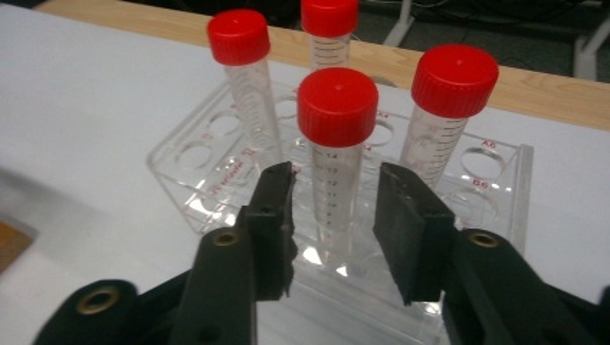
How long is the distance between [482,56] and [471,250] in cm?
5.2

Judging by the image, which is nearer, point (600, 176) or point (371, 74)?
point (600, 176)

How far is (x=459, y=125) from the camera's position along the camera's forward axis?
3.58 inches

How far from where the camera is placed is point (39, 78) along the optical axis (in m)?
0.33

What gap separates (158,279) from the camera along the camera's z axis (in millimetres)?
184

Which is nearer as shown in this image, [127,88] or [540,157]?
[540,157]

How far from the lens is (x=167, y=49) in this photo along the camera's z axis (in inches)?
13.56

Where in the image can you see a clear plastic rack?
[189, 167]

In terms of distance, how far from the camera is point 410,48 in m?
1.40

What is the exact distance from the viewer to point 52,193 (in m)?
0.23

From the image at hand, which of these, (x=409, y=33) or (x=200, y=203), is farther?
(x=409, y=33)

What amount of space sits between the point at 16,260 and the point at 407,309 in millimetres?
240

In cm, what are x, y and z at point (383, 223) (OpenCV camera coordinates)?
(2.4, 1.5, 9.4)

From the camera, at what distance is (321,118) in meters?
0.07

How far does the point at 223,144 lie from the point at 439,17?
5.489 ft

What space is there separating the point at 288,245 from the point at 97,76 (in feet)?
1.12

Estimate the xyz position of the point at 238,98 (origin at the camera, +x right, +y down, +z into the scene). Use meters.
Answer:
(-0.026, -0.029, 0.125)

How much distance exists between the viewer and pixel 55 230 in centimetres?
20.9
